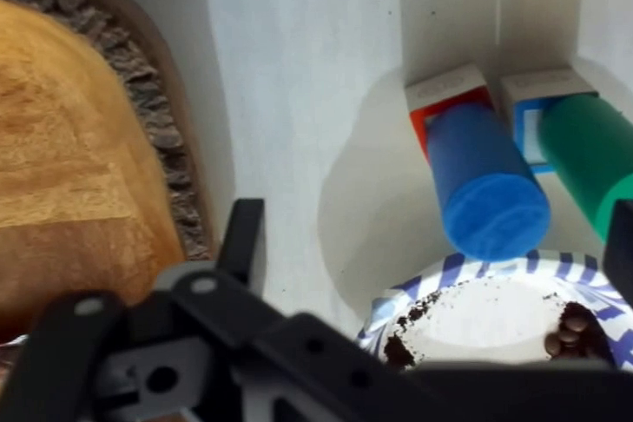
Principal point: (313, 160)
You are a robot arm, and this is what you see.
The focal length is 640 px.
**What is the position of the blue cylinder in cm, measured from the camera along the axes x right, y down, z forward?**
(5.0, 1.2, 17.7)

